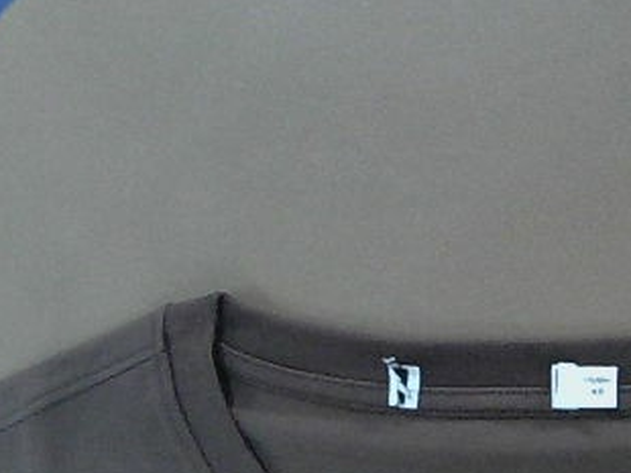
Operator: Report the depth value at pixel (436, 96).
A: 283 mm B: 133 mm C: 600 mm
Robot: A: 283 mm
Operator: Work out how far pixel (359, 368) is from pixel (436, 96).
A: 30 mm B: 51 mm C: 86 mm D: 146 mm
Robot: C: 86 mm
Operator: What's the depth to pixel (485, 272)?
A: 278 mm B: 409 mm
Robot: A: 278 mm
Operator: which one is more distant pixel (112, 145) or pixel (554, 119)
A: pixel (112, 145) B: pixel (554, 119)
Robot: A: pixel (112, 145)
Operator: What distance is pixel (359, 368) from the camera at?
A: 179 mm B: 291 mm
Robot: B: 291 mm
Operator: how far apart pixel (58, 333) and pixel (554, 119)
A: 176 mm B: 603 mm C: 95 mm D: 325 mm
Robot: A: 176 mm
